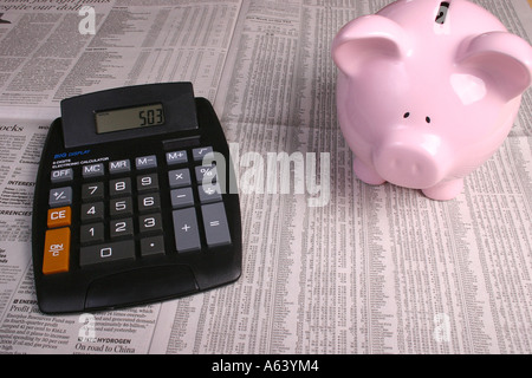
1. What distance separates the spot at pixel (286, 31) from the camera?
Roughly 27.7in.
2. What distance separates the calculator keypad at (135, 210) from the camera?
Roughly 20.1in.
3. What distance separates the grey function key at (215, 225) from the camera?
Roughly 19.8in.
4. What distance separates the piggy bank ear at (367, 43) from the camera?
Roughly 17.7in.
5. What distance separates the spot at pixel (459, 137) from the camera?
Roughly 17.9in.
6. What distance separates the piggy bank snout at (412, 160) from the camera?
Roughly 17.9in.
